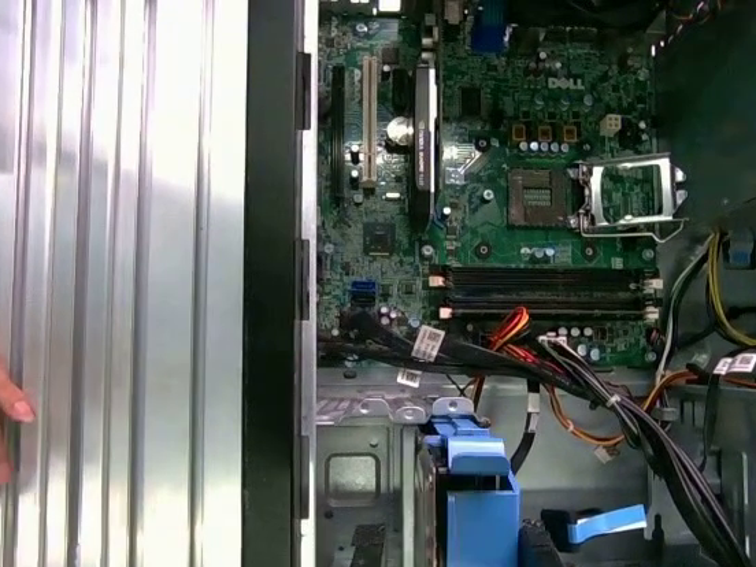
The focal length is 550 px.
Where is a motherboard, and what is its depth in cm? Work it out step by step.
Pixel: (451, 232)
Edges: (487, 331), (489, 39)
Size in pixels = sqrt((489 - 487)^2 + (331 - 39)^2) = 292 px
Real size: about 20.2 cm
Depth = focal length * real size / size in pixels = 550 * 20.2 / 292 = 38.0 cm
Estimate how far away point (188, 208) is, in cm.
37.4
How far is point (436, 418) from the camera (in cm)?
22.5
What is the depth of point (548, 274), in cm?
37.0
